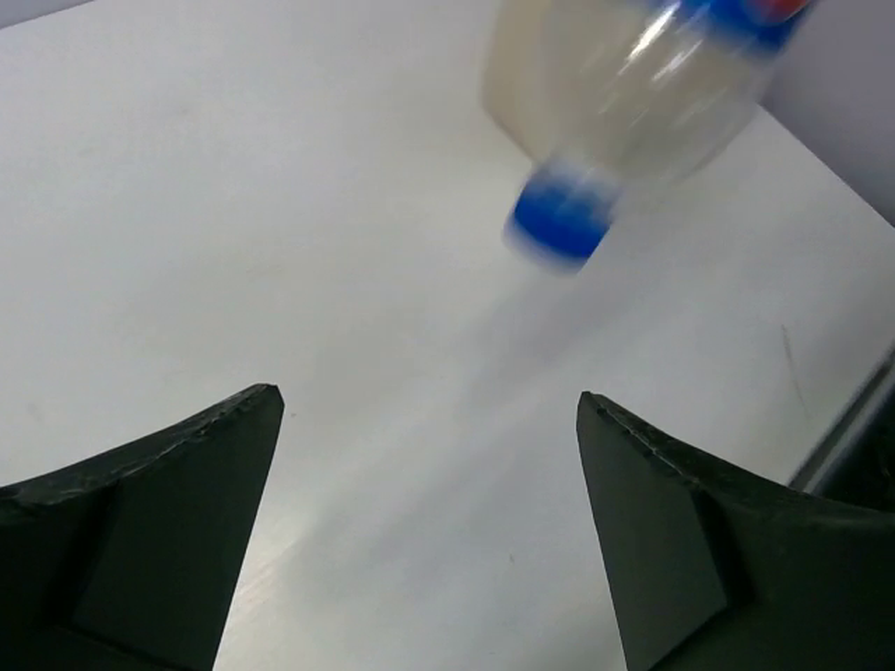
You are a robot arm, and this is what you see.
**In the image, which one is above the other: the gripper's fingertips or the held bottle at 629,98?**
the held bottle at 629,98

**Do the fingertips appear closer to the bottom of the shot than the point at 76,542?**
no

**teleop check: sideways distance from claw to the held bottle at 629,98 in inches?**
5.3 inches to the right

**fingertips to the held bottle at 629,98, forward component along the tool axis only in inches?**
~11.9 inches

